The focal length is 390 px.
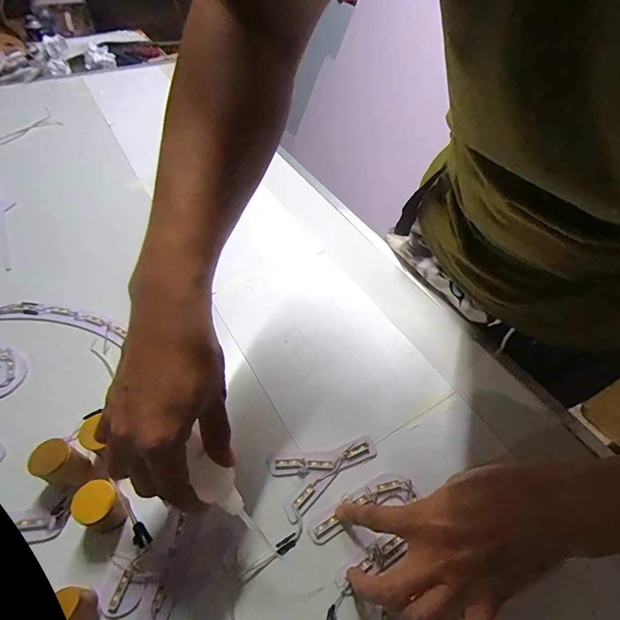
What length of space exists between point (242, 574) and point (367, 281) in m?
0.390

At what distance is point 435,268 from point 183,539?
0.427 metres

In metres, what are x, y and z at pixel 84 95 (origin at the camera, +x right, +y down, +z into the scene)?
(-0.511, -0.487, 0.875)

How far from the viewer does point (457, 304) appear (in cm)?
51.9

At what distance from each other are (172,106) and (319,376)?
313 mm

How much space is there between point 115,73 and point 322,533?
1139 mm

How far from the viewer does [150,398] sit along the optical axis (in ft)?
0.816

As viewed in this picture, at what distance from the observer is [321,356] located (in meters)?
0.481

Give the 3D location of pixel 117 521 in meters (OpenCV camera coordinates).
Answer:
(-0.175, 0.193, 0.350)

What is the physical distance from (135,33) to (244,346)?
124.0 cm

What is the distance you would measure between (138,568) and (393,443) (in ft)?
0.850

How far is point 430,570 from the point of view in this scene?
282mm

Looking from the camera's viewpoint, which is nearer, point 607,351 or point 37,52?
point 607,351

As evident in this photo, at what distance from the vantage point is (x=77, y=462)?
36.8 centimetres

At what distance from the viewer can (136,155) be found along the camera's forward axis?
0.970m

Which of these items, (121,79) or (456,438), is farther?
(121,79)

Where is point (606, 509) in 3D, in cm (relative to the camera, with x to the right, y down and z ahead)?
(20.4, 13.8, 26.5)

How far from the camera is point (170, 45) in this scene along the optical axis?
1.206 metres

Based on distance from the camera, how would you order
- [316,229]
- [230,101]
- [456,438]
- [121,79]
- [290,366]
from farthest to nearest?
[121,79] > [316,229] > [290,366] > [456,438] > [230,101]

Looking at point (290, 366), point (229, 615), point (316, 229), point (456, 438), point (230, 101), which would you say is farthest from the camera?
point (316, 229)

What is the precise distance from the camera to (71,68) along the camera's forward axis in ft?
3.335

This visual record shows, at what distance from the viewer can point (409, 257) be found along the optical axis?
1.845 ft
